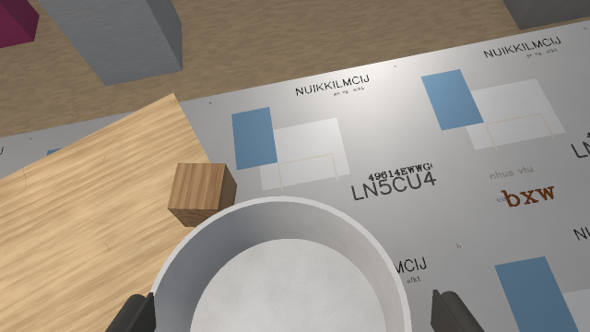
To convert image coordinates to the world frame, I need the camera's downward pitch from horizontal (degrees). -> about 60 degrees
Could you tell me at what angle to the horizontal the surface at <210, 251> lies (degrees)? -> about 84 degrees
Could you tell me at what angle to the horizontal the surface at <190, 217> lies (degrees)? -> about 90 degrees
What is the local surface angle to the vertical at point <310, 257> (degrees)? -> about 90 degrees
